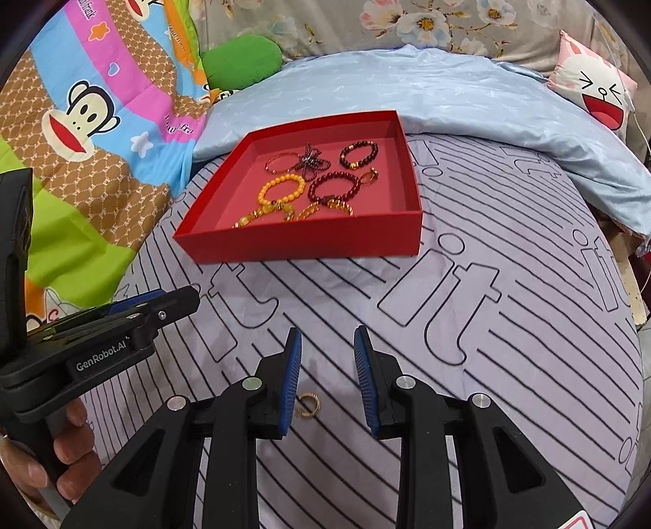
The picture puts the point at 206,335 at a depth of twenty-one centimetres.
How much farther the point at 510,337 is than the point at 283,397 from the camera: eight centimetres.
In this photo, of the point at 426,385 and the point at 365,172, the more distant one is the point at 365,172.
